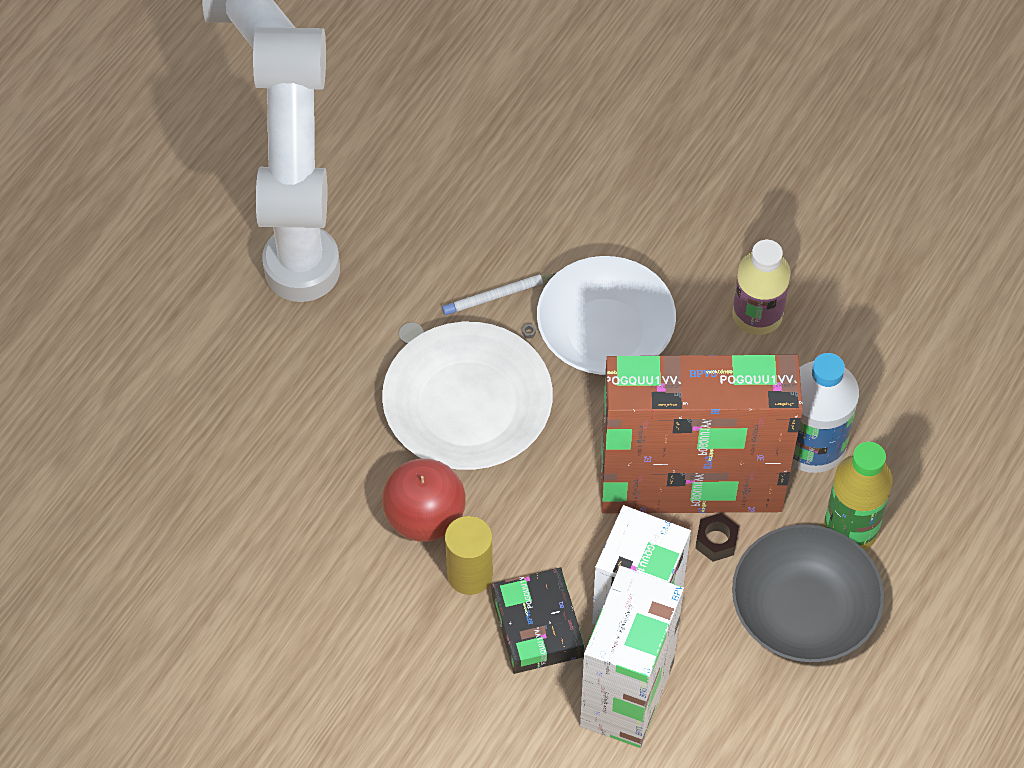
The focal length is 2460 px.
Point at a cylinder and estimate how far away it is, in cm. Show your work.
Location: (469, 555)
Opposite edges: (446, 556), (491, 554)
Apparent size = sqrt((491 - 446)**2 + (556 - 554)**2) = 45 px
Real size ~ 4.4 cm
Depth = focal length * real size / apparent size = 2460 * 4.4 / 45 = 240.5 cm
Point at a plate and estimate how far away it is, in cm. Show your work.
Location: (467, 395)
Opposite edges: (382, 396), (552, 396)
Apparent size = 552 - 382 = 170 px
Real size ~ 17.1 cm
Depth = focal length * real size / apparent size = 2460 * 17.1 / 170 = 247.4 cm
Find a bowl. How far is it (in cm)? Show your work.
Location: (605, 312)
Opposite edges: (542, 335), (668, 289)
Apparent size = sqrt((668 - 542)**2 + (335 - 289)**2) = 134 px
Real size ~ 13.9 cm
Depth = focal length * real size / apparent size = 2460 * 13.9 / 134 = 255.2 cm
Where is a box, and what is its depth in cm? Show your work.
Location: (699, 432)
Opposite edges: (602, 434), (797, 433)
Apparent size = sqrt((797 - 602)**2 + (434 - 433)**2) = 195 px
Real size ~ 18.2 cm
Depth = focal length * real size / apparent size = 2460 * 18.2 / 195 = 229.6 cm
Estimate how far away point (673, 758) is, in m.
2.309
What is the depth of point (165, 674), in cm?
235.3
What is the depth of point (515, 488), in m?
2.451
